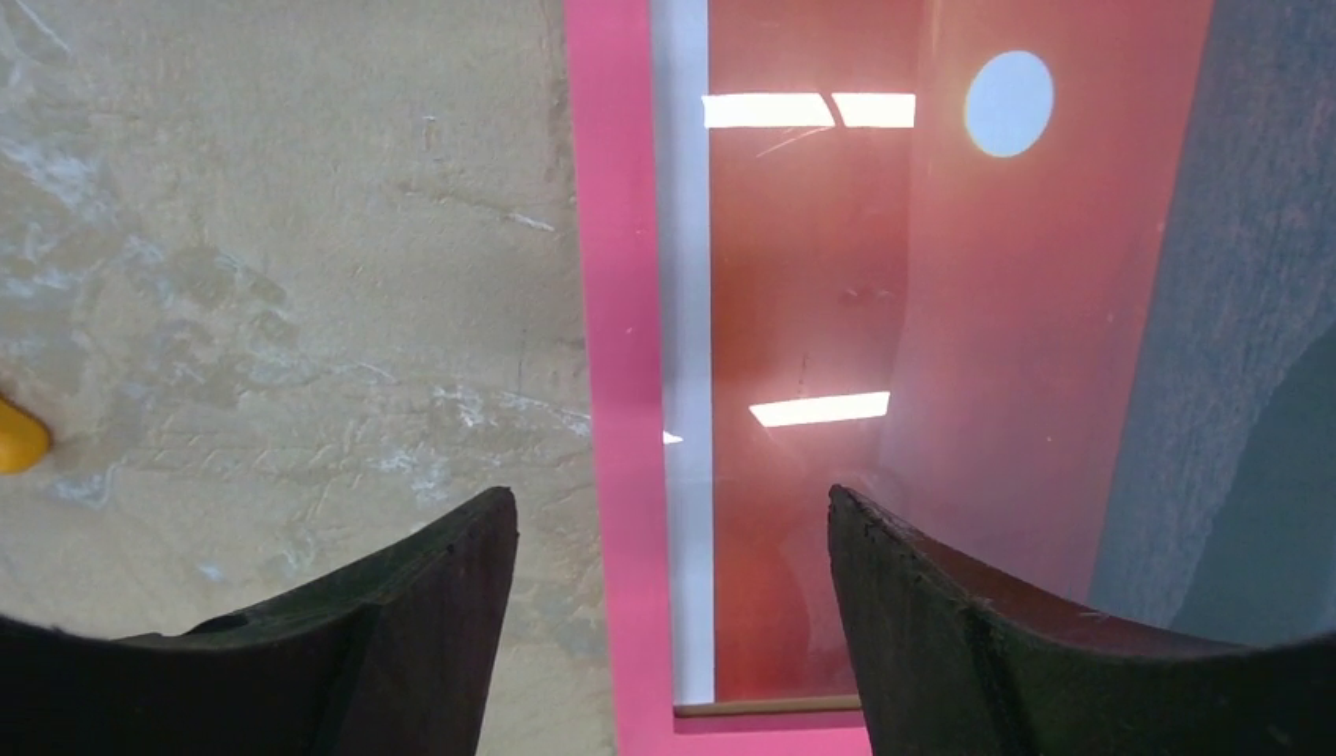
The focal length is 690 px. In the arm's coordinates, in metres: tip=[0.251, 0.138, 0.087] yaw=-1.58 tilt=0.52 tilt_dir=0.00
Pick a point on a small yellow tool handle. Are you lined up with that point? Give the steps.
Small yellow tool handle: pixel (25, 437)
Where the gripper would land: (675, 414)
Gap right in the image ≈ -0.198 m
Gap up in the image ≈ -0.006 m
Image right, in the arm's axes = (cos(yaw), sin(yaw)) = (cos(-1.58), sin(-1.58)) = (-0.009, -1.000)
Image up, in the arm's axes = (-sin(yaw), cos(yaw)) = (1.000, -0.009)
Move = gap right × image right + gap up × image up = -0.198 × (-0.009, -1.000) + (-0.006) × (1.000, -0.009) = (-0.004, 0.198) m
Target = tip + move = (0.251, 0.138) + (-0.004, 0.198) = (0.247, 0.336) m
Distance to move = √((-0.004)² + 0.198²) = 0.198 m
Lined up (within 0.02 m)? 0.198 ≥ 0.02, so no
